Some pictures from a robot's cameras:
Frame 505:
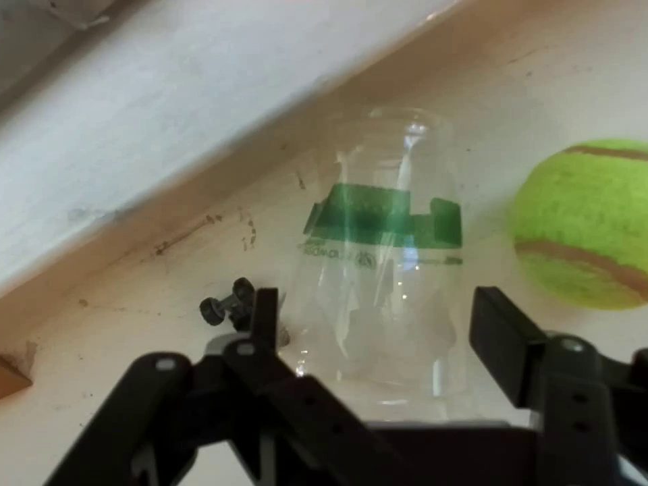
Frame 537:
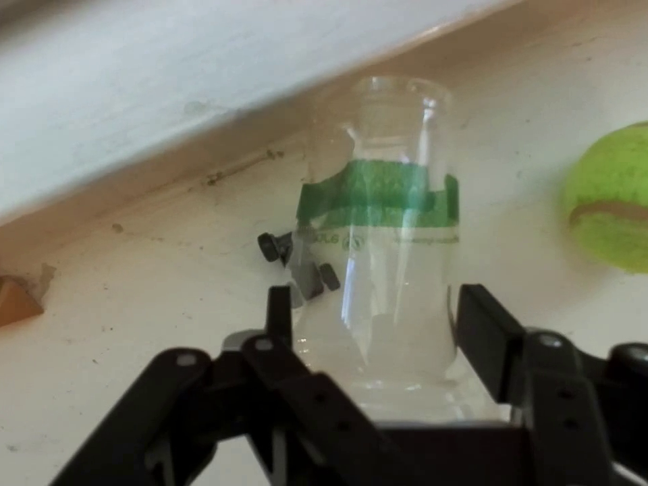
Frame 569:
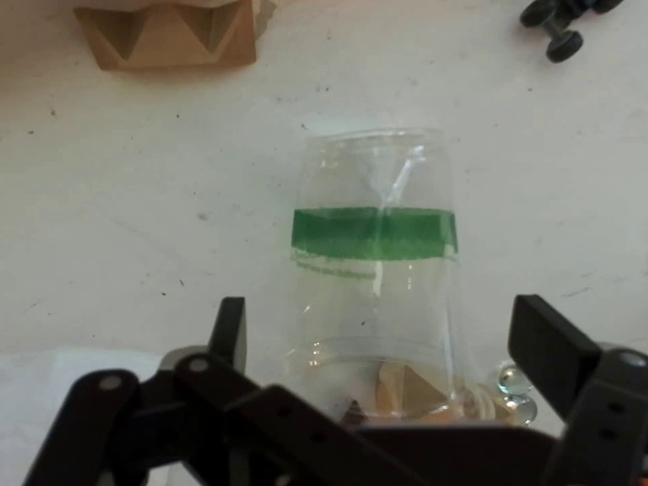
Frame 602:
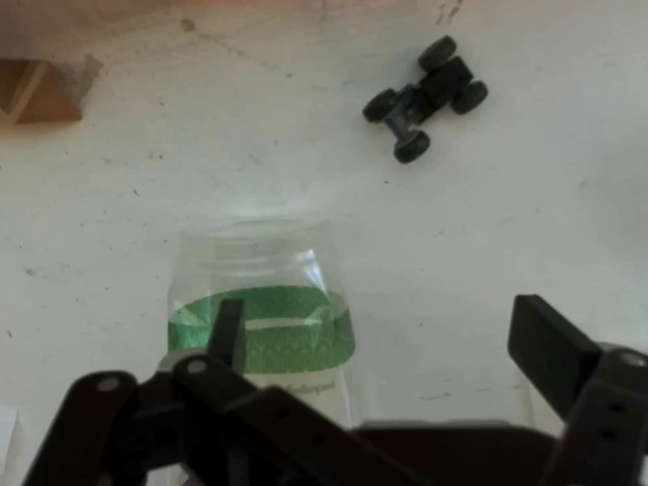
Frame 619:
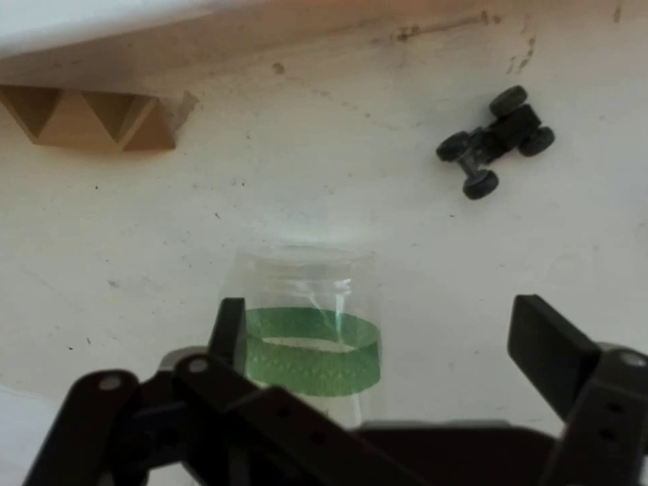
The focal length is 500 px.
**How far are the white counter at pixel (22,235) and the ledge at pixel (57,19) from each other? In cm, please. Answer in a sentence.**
Between the white counter at pixel (22,235) and the ledge at pixel (57,19), the distance is 13 cm.

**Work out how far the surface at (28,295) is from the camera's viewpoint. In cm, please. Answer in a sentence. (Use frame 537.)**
The surface at (28,295) appears at a camera distance of 21 cm.

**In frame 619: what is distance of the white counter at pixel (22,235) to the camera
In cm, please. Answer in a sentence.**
The white counter at pixel (22,235) lies at roughly 22 cm from the camera.

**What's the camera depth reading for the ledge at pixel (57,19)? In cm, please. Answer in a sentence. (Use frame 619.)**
Judging by eye, the ledge at pixel (57,19) is 12 cm from the camera.

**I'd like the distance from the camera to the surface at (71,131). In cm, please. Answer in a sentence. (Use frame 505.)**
Along the camera's viewing axis, the surface at (71,131) is 15 cm out.

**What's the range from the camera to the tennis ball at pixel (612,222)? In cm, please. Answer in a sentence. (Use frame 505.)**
Looking through the camera, the tennis ball at pixel (612,222) is about 16 cm away.

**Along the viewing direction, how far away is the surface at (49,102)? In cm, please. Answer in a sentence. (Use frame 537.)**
The depth of the surface at (49,102) is 15 cm.

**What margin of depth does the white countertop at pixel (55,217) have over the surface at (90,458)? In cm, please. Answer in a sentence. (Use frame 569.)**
The extra depth of the white countertop at pixel (55,217) over the surface at (90,458) is 14 cm.

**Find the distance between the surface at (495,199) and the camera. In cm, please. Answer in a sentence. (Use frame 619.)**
The distance from the camera to the surface at (495,199) is 21 cm.

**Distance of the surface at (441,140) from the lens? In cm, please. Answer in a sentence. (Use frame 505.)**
In camera coordinates, the surface at (441,140) has a depth of 22 cm.

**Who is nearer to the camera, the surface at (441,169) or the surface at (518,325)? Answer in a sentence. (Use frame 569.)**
Between the surface at (441,169) and the surface at (518,325), the one more in the foreground is the surface at (518,325).

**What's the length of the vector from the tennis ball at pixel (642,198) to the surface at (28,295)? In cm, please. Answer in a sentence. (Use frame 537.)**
The tennis ball at pixel (642,198) and the surface at (28,295) are 25 cm apart.

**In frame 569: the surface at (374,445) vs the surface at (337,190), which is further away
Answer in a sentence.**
Ranking the surface at (374,445) and the surface at (337,190) by depth, the farther comes out as the surface at (337,190).

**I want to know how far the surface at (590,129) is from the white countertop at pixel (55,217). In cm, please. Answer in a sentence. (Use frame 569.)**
The real-world distance between the surface at (590,129) and the white countertop at pixel (55,217) is approximately 25 cm.

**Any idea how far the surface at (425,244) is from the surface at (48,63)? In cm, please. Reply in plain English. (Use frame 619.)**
Straight-line distance, the surface at (425,244) to the surface at (48,63): 17 cm.

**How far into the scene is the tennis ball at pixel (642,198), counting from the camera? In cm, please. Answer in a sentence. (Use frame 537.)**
From the lens, the tennis ball at pixel (642,198) is about 19 cm away.

